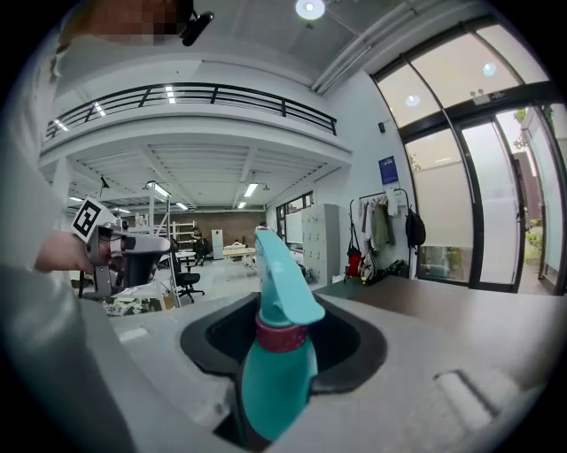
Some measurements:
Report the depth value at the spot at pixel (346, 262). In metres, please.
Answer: Maybe 2.690 m.
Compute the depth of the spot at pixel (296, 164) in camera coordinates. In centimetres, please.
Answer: Approximately 298.6 cm.
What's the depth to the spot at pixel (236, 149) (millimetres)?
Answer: The spot at pixel (236, 149) sits about 2218 mm away.
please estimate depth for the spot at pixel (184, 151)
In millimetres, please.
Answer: Roughly 1948 mm.
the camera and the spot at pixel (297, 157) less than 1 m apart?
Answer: nope
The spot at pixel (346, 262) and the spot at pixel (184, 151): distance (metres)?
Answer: I get 3.917 m.
